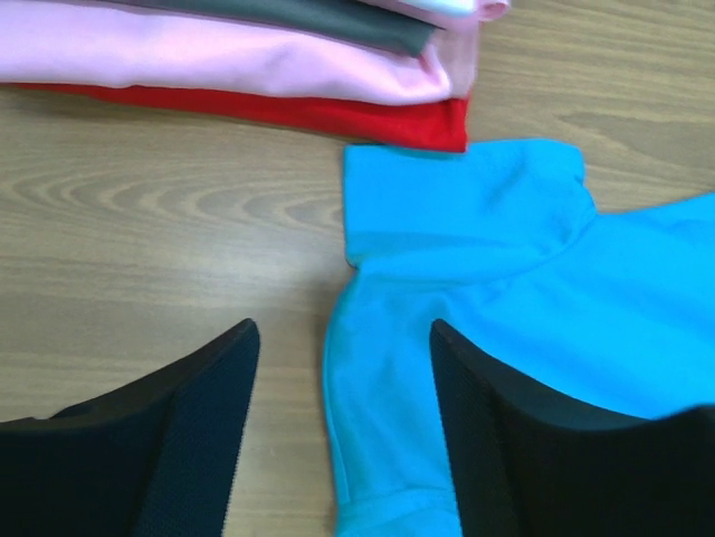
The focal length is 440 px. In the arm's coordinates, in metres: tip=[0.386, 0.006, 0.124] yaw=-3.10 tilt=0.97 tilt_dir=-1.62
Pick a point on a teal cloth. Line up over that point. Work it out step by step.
Teal cloth: at (351, 21)
Going straight down, the gripper lands at: (326, 321)
Gap right in the image ≈ 0.008 m
Gap up in the image ≈ 0.133 m
Image right, in the arm's axes = (cos(yaw), sin(yaw)) = (cos(-3.10), sin(-3.10)) = (-0.999, -0.042)
Image up, in the arm's axes = (-sin(yaw), cos(yaw)) = (0.042, -0.999)
Move = gap right × image right + gap up × image up = 0.008 × (-0.999, -0.042) + 0.133 × (0.042, -0.999) = (-0.002, -0.133) m
New position = tip + move = (0.386, 0.006) + (-0.002, -0.133) = (0.384, -0.127) m
Distance to move = √((-0.002)² + (-0.133)²) = 0.133 m
Already lined up (within 0.02 m)? 0.133 ≥ 0.02, so no
